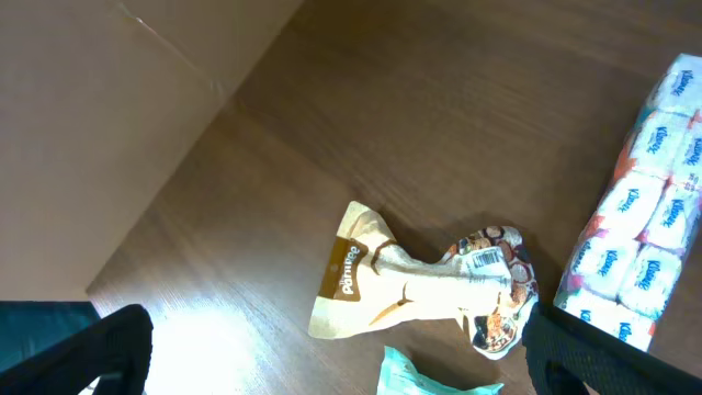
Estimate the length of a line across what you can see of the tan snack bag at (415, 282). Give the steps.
Actual size ≈ 20.6 cm
Edges: (327, 268), (534, 302)
Size in pixels = √((534 - 327)² + (302 - 268)²) = 210 px
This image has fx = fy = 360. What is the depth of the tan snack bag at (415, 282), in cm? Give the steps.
Depth = focal length · actual size / size in pixels = 360 · 20.6 / 210 = 35.3 cm
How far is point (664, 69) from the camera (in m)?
0.364
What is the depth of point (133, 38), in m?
0.432
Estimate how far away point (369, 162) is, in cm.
45.4
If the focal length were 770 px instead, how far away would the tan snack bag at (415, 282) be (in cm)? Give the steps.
Depth = focal length · actual size / size in pixels = 770 · 20.6 / 210 = 75.5 cm
